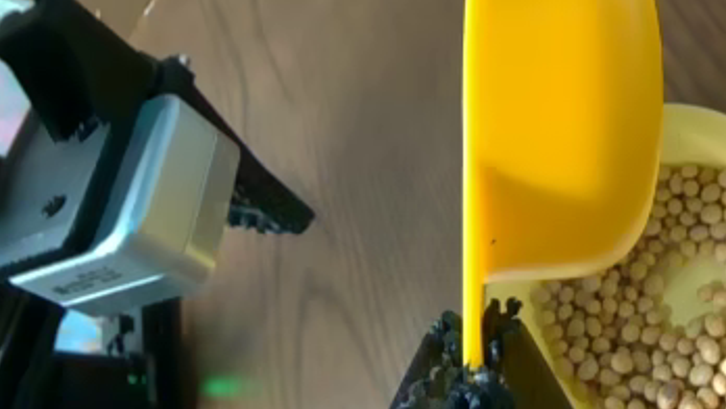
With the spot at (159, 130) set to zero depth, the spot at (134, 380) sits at 41 cm.
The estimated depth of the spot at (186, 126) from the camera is 16 cm.
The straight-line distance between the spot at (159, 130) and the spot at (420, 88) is 31 cm.
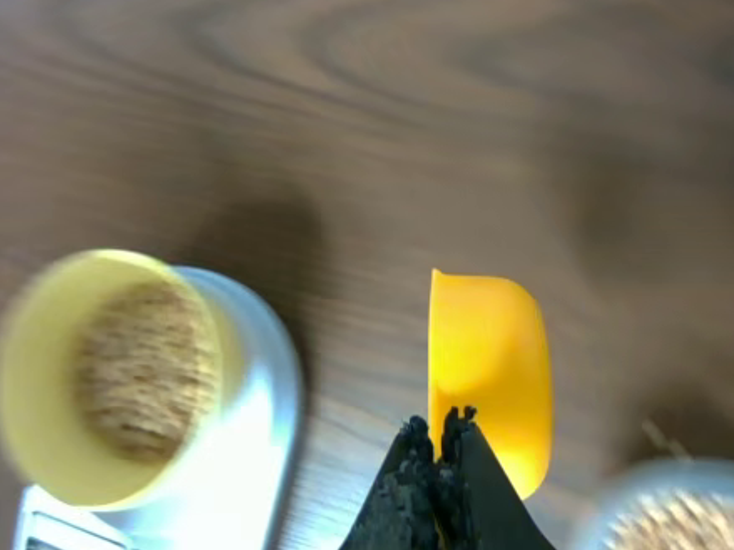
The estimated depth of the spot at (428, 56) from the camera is 32 cm.
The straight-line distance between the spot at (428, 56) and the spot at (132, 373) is 24 cm.
